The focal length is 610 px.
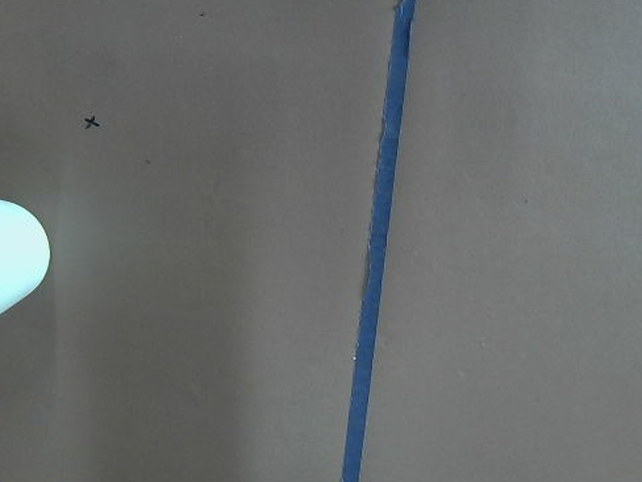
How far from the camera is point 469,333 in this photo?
342 mm

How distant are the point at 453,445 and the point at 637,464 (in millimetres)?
105

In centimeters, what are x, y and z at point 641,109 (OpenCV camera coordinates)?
(17.3, -7.1, 33.2)

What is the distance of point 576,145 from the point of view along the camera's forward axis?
0.33 m

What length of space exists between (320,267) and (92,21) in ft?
0.60

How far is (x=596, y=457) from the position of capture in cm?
34.8

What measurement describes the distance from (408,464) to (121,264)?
0.652 feet

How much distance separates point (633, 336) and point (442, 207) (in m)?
0.13

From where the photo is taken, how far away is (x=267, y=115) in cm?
33.2

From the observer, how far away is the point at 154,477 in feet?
1.15

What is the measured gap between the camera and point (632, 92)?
331mm

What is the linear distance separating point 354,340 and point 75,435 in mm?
170

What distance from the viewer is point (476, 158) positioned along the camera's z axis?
0.33 meters

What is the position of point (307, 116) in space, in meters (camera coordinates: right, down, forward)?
(-0.008, -0.068, 0.332)

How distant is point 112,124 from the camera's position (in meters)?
0.33

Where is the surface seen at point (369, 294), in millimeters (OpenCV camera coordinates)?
(27, 30, 341)

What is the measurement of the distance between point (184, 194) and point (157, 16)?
0.317 ft

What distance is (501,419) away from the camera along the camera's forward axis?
34.7cm
